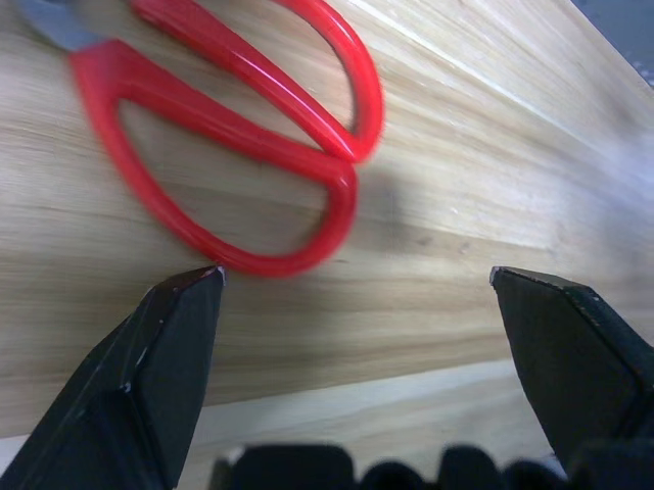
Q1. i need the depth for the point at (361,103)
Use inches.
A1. 5.7 inches.

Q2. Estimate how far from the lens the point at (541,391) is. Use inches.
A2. 3.3 inches.

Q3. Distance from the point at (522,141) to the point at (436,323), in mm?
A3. 119 millimetres.

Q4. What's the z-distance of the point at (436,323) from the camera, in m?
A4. 0.167 metres.

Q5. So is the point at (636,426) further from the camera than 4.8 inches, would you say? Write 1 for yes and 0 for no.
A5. 0

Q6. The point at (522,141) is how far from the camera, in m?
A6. 0.217 metres.

